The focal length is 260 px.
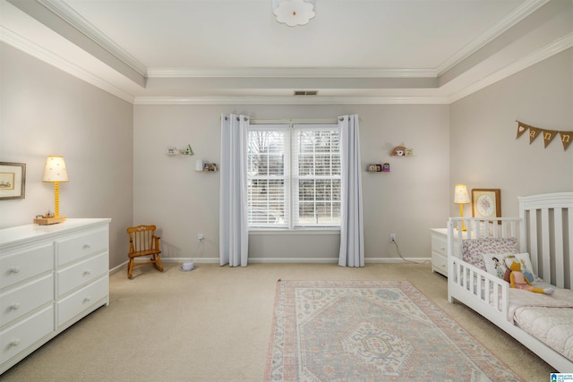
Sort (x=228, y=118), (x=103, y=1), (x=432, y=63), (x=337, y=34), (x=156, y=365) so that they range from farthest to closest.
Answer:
(x=228, y=118), (x=432, y=63), (x=337, y=34), (x=103, y=1), (x=156, y=365)

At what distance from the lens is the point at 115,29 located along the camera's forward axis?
260 centimetres

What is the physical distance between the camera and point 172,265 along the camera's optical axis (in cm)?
393

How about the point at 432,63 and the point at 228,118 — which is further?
the point at 228,118

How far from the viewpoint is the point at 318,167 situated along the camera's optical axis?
4.07 m

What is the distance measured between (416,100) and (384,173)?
1.21 m

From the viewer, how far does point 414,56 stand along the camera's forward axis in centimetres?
315

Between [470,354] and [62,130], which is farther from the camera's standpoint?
[62,130]

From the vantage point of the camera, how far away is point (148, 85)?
11.8 feet

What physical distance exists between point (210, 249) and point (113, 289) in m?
1.34

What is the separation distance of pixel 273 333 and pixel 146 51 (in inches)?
131

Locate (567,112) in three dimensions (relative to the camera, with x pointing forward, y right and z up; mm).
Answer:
(2363, 2574, 722)

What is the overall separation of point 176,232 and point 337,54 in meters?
3.39

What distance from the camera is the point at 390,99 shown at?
395cm

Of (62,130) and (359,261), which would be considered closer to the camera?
(62,130)

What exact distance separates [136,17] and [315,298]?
3.30 metres

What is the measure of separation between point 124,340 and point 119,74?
291 cm

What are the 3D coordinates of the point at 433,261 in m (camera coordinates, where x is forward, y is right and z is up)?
(3.59, 2.05, -0.98)

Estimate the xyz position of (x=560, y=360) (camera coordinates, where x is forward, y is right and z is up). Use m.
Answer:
(1.57, 1.66, -1.03)

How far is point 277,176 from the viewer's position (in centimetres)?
405

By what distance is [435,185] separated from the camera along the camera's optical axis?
4027mm

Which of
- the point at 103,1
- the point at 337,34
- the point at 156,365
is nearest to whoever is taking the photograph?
the point at 156,365

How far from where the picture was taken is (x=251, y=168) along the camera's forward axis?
4.06 meters
